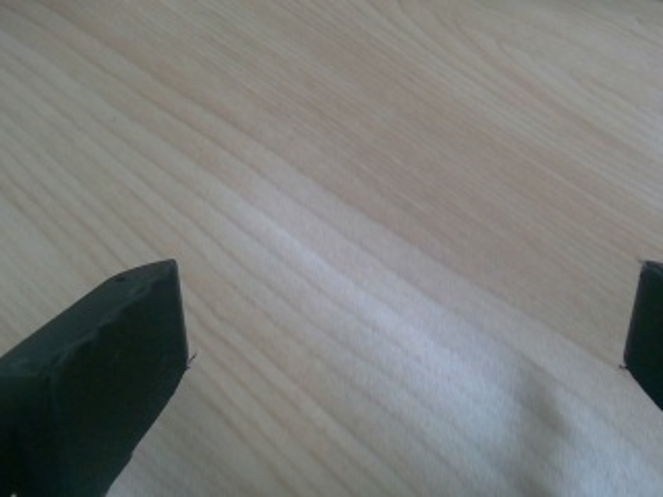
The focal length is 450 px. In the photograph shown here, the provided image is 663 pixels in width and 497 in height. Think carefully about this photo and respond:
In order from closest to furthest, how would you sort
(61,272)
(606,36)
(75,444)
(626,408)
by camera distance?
(75,444) < (626,408) < (61,272) < (606,36)

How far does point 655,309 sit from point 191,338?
0.120 metres

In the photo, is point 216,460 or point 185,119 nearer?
point 216,460

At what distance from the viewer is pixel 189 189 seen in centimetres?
16.7

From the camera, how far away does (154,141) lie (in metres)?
0.179

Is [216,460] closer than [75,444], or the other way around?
[75,444]

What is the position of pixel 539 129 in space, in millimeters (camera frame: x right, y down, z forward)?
(78, -45, 163)

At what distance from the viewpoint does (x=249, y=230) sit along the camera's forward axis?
0.155m

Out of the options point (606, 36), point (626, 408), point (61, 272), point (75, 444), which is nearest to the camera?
point (75, 444)

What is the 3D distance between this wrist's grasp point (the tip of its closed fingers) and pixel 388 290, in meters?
0.029

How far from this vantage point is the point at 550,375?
12.2 centimetres

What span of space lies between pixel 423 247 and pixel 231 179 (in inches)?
2.91

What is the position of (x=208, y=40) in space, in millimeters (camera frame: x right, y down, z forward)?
(-55, -94, 205)

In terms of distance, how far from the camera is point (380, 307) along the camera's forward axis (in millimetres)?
138

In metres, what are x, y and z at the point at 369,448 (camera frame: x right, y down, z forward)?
(0.011, 0.053, 0.120)

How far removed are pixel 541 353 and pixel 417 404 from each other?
0.039m

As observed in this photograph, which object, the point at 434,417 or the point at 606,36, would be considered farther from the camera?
the point at 606,36

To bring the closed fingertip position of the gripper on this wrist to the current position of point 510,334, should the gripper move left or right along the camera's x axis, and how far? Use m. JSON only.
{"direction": "right", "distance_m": 0.036}

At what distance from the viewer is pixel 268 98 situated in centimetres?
18.4

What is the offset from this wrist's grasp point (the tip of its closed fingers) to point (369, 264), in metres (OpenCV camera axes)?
(-0.004, -0.001, 0.033)

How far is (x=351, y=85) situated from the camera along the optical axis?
7.19 inches

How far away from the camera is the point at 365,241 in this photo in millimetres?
149

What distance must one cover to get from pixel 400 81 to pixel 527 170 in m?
0.063

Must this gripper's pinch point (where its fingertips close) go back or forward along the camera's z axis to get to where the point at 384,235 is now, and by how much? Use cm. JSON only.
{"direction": "forward", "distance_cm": 3.8}

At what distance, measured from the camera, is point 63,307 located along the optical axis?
0.491 feet

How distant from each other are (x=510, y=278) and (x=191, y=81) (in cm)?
15.0

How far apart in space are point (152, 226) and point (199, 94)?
2.50 inches
